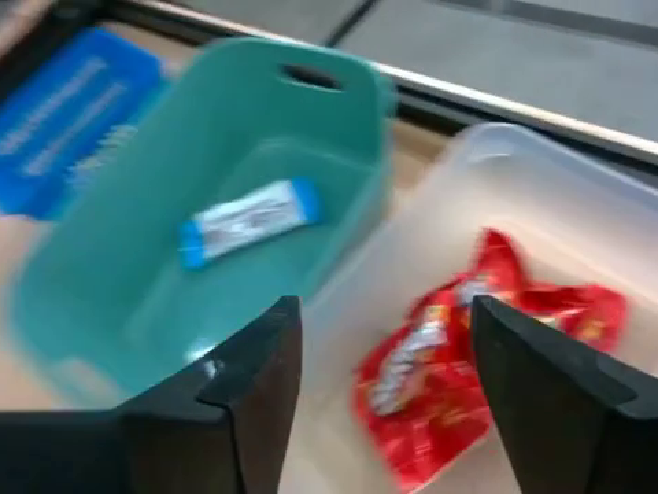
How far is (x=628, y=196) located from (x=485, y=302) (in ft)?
0.386

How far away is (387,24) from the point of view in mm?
1620

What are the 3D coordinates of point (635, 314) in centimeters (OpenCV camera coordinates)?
(14.3, 3.2, 19.9)

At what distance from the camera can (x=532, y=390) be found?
0.077 metres

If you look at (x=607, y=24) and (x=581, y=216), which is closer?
(x=581, y=216)

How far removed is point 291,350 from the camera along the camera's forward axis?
0.089 metres

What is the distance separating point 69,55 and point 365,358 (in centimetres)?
35.4

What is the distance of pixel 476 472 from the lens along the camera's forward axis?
0.641 ft

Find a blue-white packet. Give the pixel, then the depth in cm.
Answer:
[252,218], 28.3 cm

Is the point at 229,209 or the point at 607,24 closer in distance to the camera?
the point at 229,209

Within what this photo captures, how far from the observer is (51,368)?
20.8cm

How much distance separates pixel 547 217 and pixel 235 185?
20.2cm

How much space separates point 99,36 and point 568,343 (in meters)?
0.432

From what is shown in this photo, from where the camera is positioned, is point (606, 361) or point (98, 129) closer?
point (606, 361)

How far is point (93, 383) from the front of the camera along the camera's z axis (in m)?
0.213

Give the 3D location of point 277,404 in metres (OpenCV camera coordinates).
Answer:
(-0.009, 0.028, 0.080)

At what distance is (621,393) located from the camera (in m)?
0.060

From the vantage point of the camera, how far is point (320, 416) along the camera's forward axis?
23.0 centimetres
